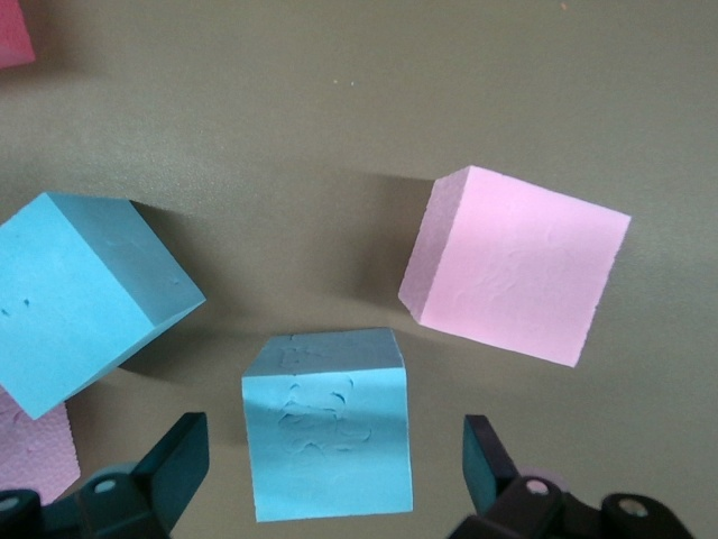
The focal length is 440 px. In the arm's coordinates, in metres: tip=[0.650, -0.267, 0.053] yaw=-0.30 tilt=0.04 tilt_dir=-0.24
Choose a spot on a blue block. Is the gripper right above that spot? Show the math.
Blue block: pixel (328, 421)
Spot straight below the gripper: (335, 439)
Gap right in the image ~ -0.002 m
Gap up in the image ~ 0.008 m
Image right, in the arm's axes = (cos(yaw), sin(yaw)) = (cos(-0.30), sin(-0.30)) = (0.955, -0.296)
Image up, in the arm's axes = (-sin(yaw), cos(yaw)) = (0.296, 0.955)
Move = gap right * image right + gap up * image up = -0.002 * (0.955, -0.296) + 0.008 * (0.296, 0.955) = (0.000, 0.008) m
New position = tip + move = (0.650, -0.267) + (0.000, 0.008) = (0.650, -0.259) m
Distance to move = sqrt(0.000**2 + 0.008**2) = 0.008 m
Lined up (within 0.02 m)? 0.008 < 0.02, so yes
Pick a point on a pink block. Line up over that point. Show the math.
Pink block: pixel (516, 264)
Spot straight below the gripper: (335, 439)
Gap right in the image ~ 0.067 m
Gap up in the image ~ 0.065 m
Image right, in the arm's axes = (cos(yaw), sin(yaw)) = (cos(-0.30), sin(-0.30)) = (0.955, -0.296)
Image up, in the arm's axes = (-sin(yaw), cos(yaw)) = (0.296, 0.955)
Move = gap right * image right + gap up * image up = 0.067 * (0.955, -0.296) + 0.065 * (0.296, 0.955) = (0.083, 0.042) m
New position = tip + move = (0.650, -0.267) + (0.083, 0.042) = (0.733, -0.225) m
Distance to move = sqrt(0.083**2 + 0.042**2) = 0.093 m
Lined up already (within 0.02 m)? 0.093 >= 0.02, so no
